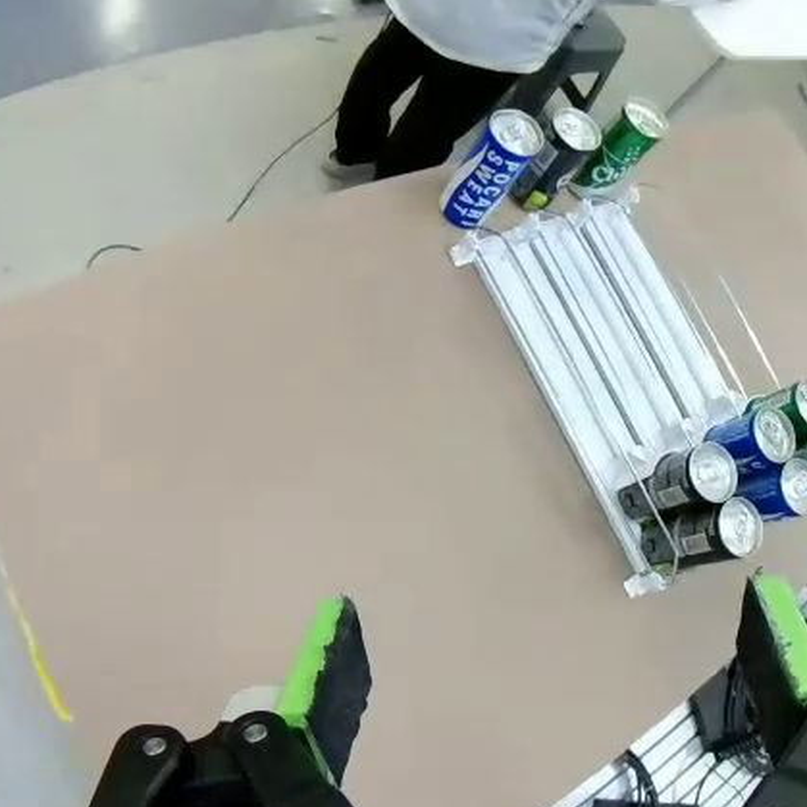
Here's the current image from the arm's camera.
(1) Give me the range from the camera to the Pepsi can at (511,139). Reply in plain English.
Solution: Roughly 58.1 centimeters.
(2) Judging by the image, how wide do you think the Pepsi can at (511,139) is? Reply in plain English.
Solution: I'd say 4.6 centimeters.
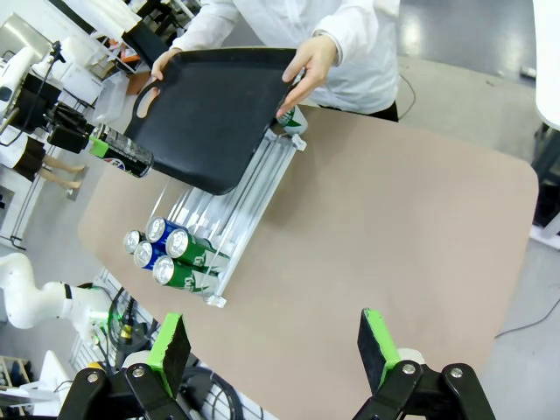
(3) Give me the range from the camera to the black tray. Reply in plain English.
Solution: Roughly 57.7 centimeters.
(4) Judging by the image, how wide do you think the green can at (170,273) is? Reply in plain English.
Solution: I'd say 4.3 centimeters.
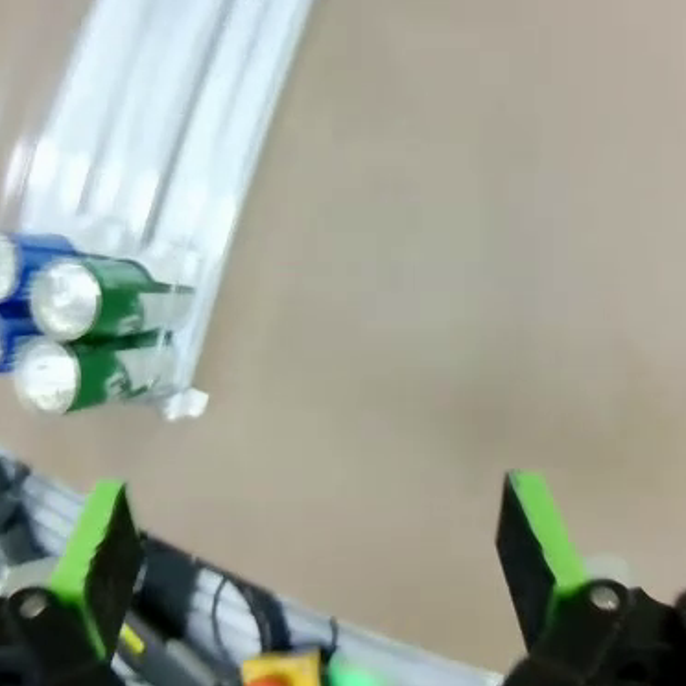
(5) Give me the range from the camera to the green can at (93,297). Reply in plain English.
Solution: Roughly 39.3 centimeters.
